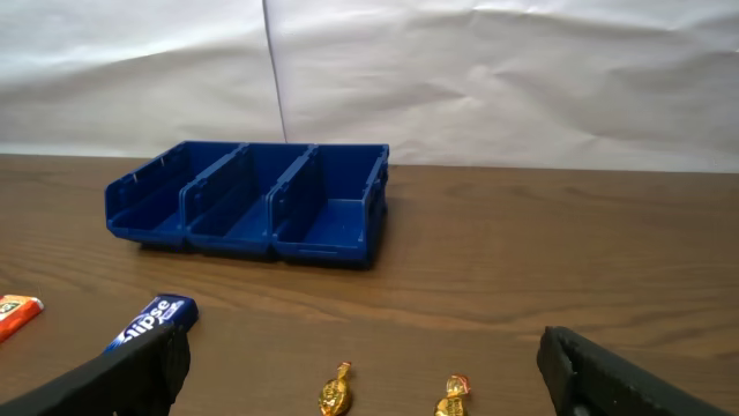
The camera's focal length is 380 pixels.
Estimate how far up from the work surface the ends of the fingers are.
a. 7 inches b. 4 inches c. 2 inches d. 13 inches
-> a. 7 inches
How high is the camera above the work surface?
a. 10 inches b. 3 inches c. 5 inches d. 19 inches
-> a. 10 inches
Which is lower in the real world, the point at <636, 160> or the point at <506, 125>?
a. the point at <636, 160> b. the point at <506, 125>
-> a. the point at <636, 160>
